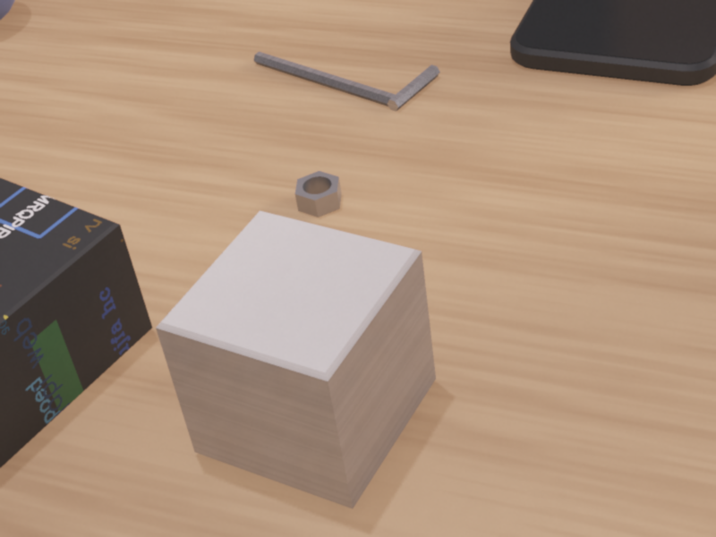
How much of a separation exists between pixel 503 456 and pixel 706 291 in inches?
3.05

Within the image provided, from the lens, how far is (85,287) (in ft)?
1.015

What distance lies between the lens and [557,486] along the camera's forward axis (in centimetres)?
28.0

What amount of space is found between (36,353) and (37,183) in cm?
11.1

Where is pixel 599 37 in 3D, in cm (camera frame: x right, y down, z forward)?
(8.1, -7.8, 41.0)

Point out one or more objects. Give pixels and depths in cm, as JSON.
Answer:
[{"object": "hex key", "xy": [348, 84], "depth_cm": 41.4}, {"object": "block", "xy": [302, 354], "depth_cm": 25.8}]

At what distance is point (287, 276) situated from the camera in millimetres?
279

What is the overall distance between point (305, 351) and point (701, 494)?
0.095 metres

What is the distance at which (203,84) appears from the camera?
17.04 inches

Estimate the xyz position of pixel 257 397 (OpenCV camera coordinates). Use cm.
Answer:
(-2.2, 2.9, 27.0)

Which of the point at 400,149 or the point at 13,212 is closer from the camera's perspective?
the point at 13,212

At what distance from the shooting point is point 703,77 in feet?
1.288

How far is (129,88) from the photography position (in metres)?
0.437

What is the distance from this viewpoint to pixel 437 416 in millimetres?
301

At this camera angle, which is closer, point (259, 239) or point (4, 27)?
point (259, 239)

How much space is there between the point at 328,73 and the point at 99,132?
0.265 ft

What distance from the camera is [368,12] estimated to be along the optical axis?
1.502 feet
